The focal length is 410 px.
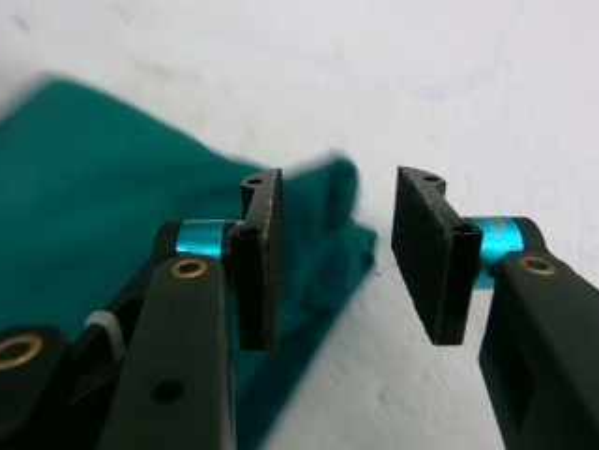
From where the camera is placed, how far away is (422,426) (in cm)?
12.8

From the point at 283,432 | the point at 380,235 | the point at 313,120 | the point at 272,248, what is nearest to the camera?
the point at 272,248

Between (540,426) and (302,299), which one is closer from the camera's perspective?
(540,426)

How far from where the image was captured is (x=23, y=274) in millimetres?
170

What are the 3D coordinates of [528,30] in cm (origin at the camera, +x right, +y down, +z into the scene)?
(11.9, -10.1, 20.8)

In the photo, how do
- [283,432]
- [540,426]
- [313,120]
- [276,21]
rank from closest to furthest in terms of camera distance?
[540,426]
[283,432]
[313,120]
[276,21]

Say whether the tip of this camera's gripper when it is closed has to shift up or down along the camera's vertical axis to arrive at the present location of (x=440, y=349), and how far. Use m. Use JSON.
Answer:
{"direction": "down", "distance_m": 0.036}

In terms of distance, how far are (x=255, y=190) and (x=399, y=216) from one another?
1.75 inches

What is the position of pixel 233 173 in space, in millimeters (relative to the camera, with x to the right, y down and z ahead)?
(-30, -23, 185)

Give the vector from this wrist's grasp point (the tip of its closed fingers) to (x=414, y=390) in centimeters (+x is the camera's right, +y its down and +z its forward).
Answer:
(2.7, 4.8, 2.1)

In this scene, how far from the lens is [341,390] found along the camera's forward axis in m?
0.14

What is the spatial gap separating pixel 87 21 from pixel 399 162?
23.1 cm

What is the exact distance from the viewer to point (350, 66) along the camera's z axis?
0.698 ft

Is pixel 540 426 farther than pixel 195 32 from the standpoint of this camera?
No

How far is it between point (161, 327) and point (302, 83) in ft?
0.58

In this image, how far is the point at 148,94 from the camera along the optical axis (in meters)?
0.23

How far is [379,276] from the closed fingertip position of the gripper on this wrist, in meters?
0.05

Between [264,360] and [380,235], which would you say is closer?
[264,360]

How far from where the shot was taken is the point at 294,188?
0.563 ft

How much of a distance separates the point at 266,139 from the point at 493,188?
10.4cm

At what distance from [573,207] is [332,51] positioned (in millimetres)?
141

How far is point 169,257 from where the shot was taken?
0.274 ft

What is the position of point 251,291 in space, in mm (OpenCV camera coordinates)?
(-10, 14, 84)

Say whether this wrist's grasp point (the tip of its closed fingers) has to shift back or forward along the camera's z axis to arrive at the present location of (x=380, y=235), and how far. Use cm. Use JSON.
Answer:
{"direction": "forward", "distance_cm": 5.1}

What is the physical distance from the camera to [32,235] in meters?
0.18

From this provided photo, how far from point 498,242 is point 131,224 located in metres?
0.15

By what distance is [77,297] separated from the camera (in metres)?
0.17
